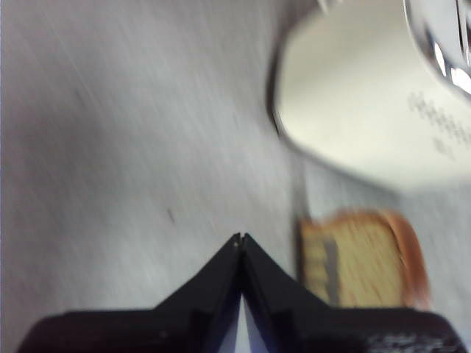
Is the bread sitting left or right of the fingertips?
right
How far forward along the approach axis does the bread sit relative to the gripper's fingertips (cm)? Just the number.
11.7
